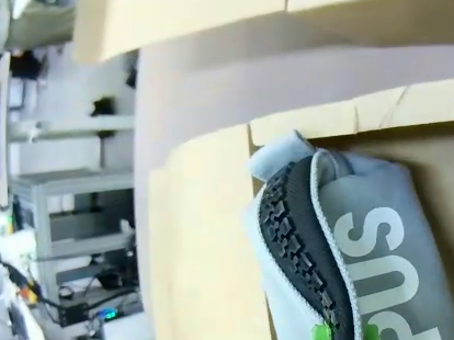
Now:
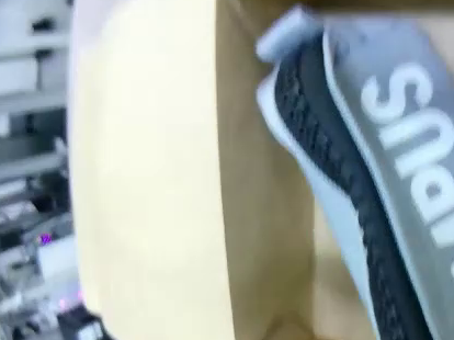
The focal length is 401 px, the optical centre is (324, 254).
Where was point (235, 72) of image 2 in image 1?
hidden
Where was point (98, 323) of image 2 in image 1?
out of view
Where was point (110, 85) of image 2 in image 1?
[179, 215]
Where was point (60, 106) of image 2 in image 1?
[126, 188]
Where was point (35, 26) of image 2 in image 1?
[97, 104]
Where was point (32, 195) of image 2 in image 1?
[98, 272]
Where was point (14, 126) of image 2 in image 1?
[79, 203]
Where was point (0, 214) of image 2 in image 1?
[65, 288]
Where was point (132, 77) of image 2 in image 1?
[199, 213]
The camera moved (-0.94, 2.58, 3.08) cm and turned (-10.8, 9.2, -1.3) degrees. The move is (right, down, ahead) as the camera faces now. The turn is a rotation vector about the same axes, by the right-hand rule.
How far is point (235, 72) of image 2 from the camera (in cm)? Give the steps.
Same point in image 1: hidden, so can't triangulate
Depth ≈ 17.1 cm
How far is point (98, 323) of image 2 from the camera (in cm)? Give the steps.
Same point in image 1: out of view, so can't triangulate
Depth ≈ 154.6 cm
